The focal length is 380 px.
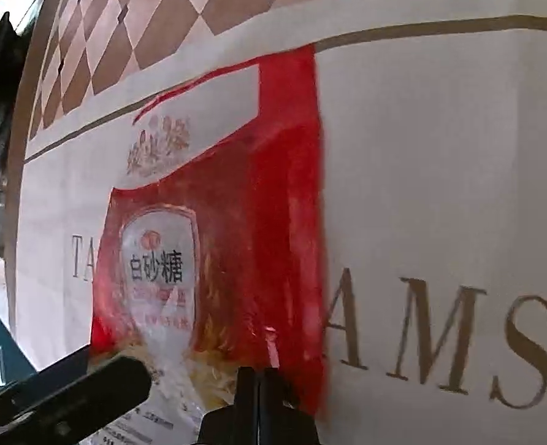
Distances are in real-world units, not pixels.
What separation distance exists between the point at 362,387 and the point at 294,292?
0.125ft

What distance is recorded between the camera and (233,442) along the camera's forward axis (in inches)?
3.14

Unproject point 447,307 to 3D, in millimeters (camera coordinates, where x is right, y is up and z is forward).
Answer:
(49, -22, 95)

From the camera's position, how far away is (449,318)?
9.4 cm

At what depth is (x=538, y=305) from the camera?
7.9 cm

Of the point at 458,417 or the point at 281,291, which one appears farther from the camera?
the point at 281,291

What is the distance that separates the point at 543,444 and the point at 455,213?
7.1 centimetres

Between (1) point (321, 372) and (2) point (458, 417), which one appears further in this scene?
(1) point (321, 372)

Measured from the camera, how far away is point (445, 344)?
0.094 m

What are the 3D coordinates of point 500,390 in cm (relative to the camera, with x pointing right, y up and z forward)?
(6.3, -4.3, 8.2)

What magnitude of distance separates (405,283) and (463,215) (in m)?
0.026

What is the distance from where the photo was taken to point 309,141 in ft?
0.414

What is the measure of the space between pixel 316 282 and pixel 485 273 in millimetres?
53

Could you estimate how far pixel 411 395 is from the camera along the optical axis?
0.318 feet

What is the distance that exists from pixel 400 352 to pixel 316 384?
30mm

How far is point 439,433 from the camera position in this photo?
90 mm

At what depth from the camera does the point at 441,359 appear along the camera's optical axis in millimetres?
94

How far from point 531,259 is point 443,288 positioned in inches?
1.06

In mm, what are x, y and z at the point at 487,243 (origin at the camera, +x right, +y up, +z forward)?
(58, -4, 90)

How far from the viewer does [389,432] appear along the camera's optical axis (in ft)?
0.321
